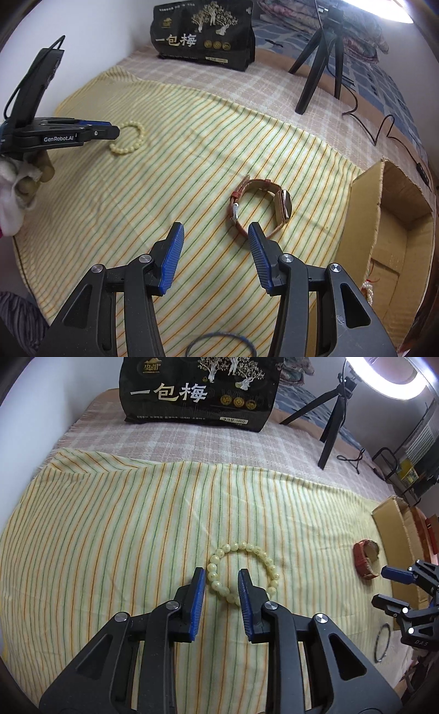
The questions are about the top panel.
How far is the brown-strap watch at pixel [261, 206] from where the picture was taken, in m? 0.162 meters
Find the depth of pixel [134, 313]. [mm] 39 millimeters
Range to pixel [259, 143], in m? 0.192 meters
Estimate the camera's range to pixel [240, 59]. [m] 0.250 meters
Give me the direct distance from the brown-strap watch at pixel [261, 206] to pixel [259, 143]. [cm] 7.6 centimeters
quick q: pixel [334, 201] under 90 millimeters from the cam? no
